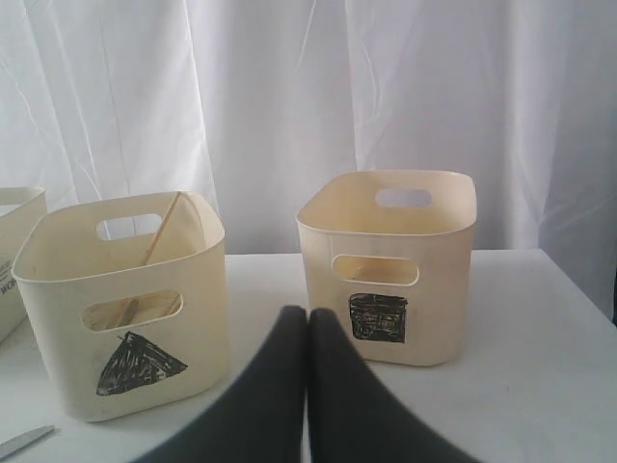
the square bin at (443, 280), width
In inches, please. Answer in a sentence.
I'd estimate 6.2 in.
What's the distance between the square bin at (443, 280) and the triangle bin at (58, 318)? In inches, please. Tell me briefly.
~13.0 in
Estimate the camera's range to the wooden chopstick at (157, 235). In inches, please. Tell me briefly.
Maybe 24.3 in.
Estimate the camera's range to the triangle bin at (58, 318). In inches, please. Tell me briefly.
Depth: 15.3 in.
